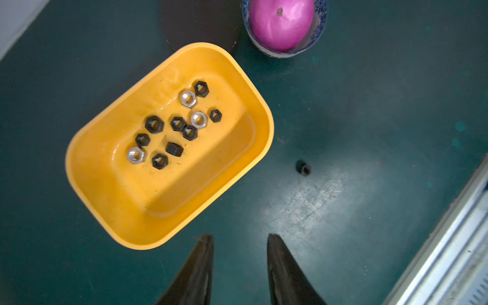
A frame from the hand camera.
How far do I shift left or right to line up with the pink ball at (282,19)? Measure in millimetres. Right 48 mm
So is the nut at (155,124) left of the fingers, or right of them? Left
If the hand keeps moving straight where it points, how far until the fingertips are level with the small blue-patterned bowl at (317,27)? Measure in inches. Approx. 8.5 in
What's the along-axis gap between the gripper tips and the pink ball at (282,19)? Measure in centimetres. Approx. 17.8 cm
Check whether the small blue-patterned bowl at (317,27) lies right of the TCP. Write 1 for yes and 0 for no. 1
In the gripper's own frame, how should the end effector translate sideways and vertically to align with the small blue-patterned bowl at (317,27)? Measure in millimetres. Right 105 mm, up 121 mm
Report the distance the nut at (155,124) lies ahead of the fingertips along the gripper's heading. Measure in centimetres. Approx. 19.1 cm
